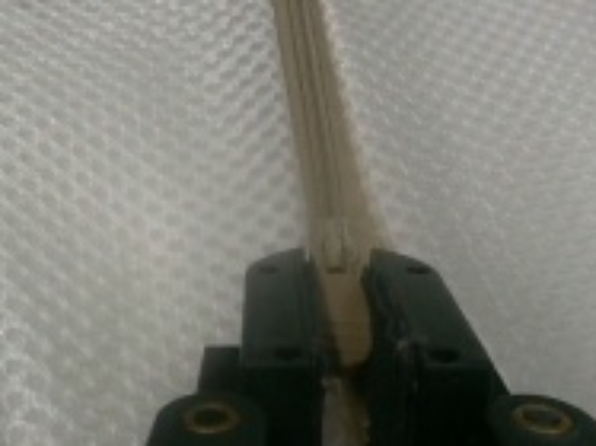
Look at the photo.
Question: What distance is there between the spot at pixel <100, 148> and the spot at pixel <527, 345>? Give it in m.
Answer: 0.087 m.

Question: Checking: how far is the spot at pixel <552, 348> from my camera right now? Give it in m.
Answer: 0.127 m.

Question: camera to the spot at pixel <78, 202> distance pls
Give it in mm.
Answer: 126 mm.

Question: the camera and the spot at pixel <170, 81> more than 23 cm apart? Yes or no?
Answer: No.

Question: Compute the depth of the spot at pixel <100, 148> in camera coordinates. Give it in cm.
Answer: 13.1 cm.

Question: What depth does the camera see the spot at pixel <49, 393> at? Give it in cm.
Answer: 11.2 cm.

